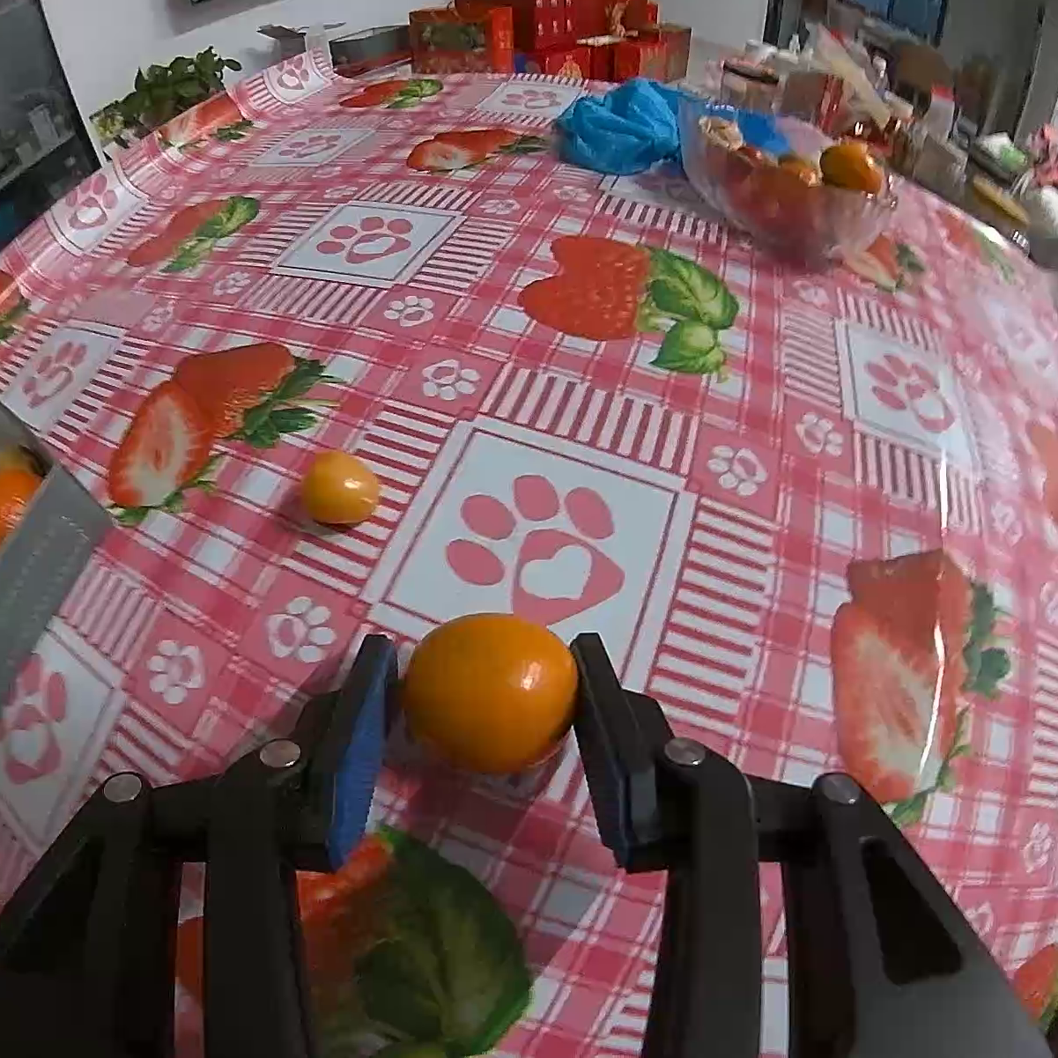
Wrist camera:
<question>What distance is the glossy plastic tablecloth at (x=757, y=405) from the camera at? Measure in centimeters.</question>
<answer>16.7</answer>
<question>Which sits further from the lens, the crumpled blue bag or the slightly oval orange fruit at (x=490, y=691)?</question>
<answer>crumpled blue bag</answer>
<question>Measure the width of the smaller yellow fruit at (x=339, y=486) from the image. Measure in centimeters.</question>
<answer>2.3</answer>
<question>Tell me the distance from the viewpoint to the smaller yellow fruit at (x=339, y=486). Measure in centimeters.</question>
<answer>14.1</answer>
